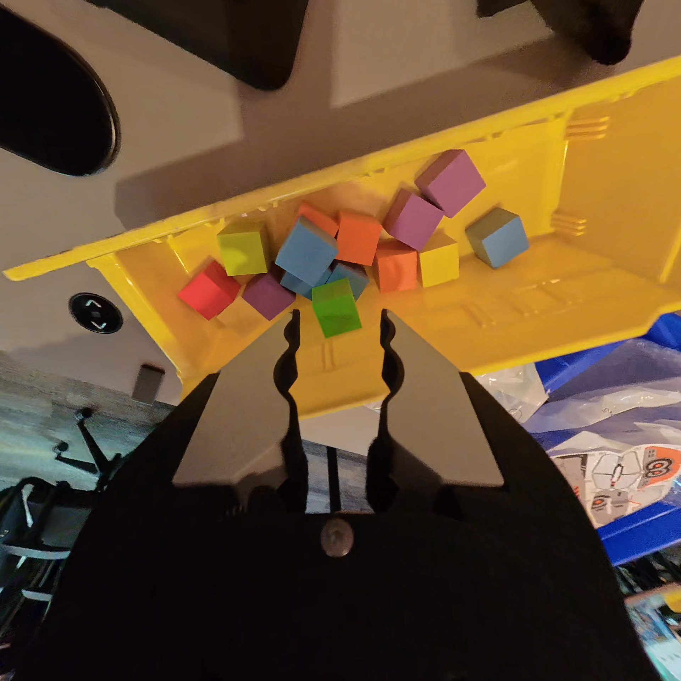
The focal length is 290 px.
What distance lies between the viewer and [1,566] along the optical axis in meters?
1.302

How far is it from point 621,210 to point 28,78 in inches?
12.35

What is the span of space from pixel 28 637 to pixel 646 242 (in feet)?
10.169

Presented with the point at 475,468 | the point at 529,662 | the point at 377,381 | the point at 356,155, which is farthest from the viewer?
the point at 356,155

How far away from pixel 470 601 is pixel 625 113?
8.68 inches

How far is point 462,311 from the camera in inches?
6.85

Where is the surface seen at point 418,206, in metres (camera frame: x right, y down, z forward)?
(0.046, -0.079, 0.168)

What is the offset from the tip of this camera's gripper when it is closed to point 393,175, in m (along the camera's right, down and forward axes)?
(0.033, -0.089, 0.027)

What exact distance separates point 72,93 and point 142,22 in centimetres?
5.3

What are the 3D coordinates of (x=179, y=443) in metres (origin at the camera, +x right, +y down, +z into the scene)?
(-0.039, 0.025, 0.069)

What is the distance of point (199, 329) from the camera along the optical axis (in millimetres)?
201

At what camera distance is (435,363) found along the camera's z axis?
0.097m

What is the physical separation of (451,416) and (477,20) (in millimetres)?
199

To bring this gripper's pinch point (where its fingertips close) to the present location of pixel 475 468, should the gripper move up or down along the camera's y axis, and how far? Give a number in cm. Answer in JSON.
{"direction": "down", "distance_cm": 4.4}

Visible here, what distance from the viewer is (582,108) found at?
162 millimetres

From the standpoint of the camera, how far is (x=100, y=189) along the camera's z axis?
17.2 centimetres

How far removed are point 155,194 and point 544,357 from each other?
23.9cm

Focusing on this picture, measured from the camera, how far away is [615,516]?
1.024 ft

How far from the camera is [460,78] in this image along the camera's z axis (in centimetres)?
15.8

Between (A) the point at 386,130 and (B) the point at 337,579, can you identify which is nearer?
(B) the point at 337,579

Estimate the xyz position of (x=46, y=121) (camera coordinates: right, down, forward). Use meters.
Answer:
(-0.153, -0.114, 0.148)

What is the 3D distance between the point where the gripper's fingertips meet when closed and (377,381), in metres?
0.042

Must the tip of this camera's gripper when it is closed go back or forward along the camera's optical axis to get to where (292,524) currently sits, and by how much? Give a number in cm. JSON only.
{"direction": "back", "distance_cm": 10.1}

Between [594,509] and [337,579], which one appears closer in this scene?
[337,579]

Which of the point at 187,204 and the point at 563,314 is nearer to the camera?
the point at 563,314

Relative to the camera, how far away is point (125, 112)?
153 millimetres

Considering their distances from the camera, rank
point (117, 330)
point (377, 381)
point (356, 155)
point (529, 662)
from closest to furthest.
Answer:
point (529, 662)
point (377, 381)
point (356, 155)
point (117, 330)
